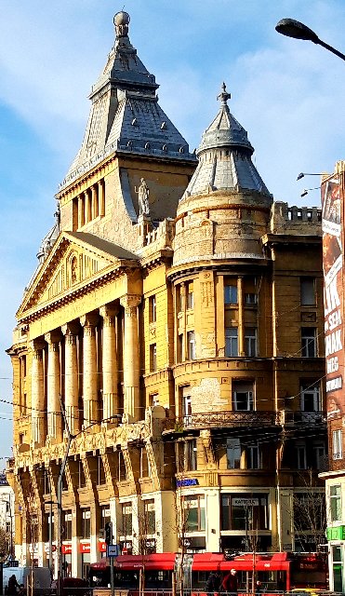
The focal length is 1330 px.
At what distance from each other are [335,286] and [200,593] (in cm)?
1815

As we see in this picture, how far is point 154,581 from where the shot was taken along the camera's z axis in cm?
7475

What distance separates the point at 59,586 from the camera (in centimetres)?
7075

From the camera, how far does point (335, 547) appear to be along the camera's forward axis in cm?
6656

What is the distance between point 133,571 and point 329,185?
2509cm

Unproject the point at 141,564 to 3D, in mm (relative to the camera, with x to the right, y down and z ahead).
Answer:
(-1742, 15128, 75375)

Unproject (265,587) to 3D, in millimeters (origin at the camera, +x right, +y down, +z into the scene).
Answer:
(4667, 14492, 66625)

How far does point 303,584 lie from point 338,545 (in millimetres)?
2847

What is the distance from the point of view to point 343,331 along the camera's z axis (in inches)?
2719

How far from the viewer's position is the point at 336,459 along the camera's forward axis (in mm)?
68938

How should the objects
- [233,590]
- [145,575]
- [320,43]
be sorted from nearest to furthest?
[320,43], [233,590], [145,575]

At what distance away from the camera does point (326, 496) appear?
6875 cm

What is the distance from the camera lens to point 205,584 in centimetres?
6938

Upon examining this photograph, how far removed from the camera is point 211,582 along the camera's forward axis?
208ft

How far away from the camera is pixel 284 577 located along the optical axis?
220ft

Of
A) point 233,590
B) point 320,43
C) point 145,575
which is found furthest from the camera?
point 145,575

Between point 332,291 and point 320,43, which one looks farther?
point 332,291

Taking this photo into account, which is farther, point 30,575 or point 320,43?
point 30,575

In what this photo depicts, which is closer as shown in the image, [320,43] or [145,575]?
[320,43]

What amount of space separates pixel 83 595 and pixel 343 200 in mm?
26197

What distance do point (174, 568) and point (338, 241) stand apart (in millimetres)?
19948

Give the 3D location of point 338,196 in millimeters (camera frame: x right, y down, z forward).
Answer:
(8721, -5365, 69938)

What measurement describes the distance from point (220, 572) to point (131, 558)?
9.33 meters
